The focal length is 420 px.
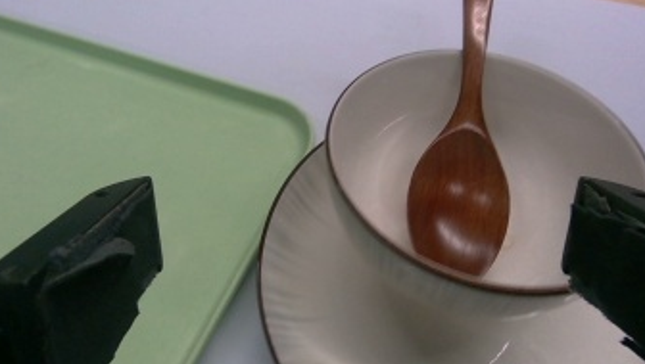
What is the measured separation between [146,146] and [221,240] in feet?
0.27

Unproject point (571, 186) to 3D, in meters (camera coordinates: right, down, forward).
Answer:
(0.106, 0.002, 0.177)

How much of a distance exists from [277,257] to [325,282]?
0.085 ft

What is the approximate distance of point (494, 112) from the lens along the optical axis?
0.19m

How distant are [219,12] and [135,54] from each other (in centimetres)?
8.8

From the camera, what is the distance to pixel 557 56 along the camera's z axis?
304mm

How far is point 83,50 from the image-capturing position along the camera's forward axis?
0.954 feet

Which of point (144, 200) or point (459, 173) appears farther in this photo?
point (459, 173)

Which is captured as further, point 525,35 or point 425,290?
point 525,35

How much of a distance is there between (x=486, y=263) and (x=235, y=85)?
0.591 feet

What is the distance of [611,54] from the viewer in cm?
30.7

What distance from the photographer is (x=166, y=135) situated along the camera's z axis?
24.9cm

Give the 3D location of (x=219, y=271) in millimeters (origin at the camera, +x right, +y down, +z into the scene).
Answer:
(-48, 41, 196)

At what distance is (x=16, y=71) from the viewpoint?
28.2 centimetres

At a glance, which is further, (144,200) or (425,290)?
(425,290)

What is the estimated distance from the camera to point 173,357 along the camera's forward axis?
0.571 feet

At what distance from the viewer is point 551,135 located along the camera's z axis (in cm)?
18.2

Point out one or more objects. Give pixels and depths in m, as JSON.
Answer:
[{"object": "brown wooden spoon", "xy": [461, 196], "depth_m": 0.174}, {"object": "cream bowl", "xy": [567, 171], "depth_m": 0.178}, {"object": "matching plate", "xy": [369, 340], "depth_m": 0.175}]
